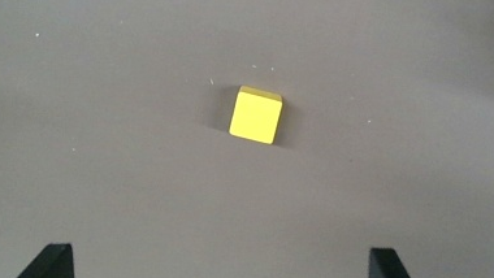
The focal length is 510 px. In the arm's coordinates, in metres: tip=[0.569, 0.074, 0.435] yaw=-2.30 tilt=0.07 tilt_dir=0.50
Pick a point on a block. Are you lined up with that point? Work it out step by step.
Block: pixel (258, 116)
Where the gripper would land: (270, 98)
Gap right in the image ≈ -0.014 m
Gap up in the image ≈ -0.019 m
Image right, in the arm's axes = (cos(yaw), sin(yaw)) = (cos(-2.30), sin(-2.30)) = (-0.666, -0.746)
Image up, in the arm's axes = (-sin(yaw), cos(yaw)) = (0.746, -0.666)
Move = gap right × image right + gap up × image up = -0.014 × (-0.666, -0.746) + (-0.019) × (0.746, -0.666) = (-0.005, 0.023) m
Target = tip + move = (0.569, 0.074) + (-0.005, 0.023) = (0.564, 0.097) m
Distance to move = √((-0.005)² + 0.023²) = 0.024 m
Lined up (within 0.02 m)? 0.024 ≥ 0.02, so no
